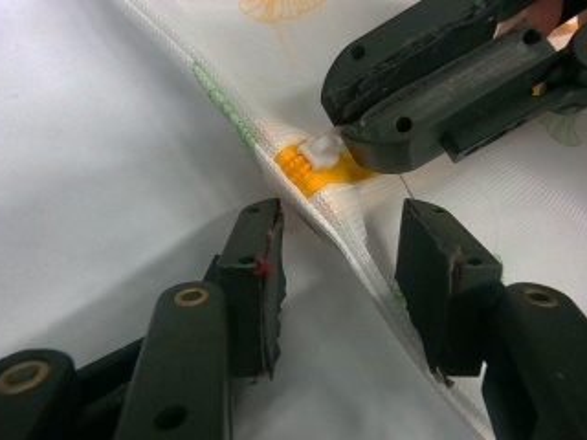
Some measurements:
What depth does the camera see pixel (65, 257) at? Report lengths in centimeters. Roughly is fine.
10 cm
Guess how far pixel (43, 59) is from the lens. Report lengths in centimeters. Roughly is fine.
12 cm
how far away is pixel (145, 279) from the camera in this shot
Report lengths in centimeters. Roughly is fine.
11 cm
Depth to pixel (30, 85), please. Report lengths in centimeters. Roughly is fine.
11 cm
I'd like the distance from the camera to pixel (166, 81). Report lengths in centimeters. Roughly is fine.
12 cm
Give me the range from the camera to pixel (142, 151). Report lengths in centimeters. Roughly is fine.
12 cm
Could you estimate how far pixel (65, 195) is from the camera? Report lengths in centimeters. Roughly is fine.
11 cm
